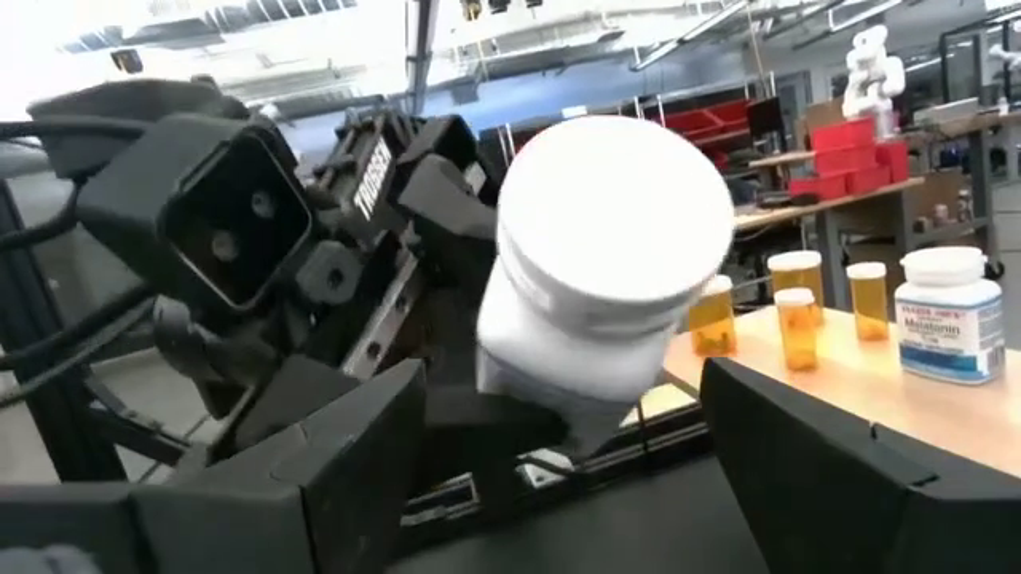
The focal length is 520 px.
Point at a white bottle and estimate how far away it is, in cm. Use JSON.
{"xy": [948, 300], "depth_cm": 32.6}
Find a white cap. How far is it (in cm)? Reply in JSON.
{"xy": [795, 260], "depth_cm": 47.9}
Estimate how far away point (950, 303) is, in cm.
32.6
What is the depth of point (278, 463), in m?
0.06
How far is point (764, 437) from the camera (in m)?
0.08
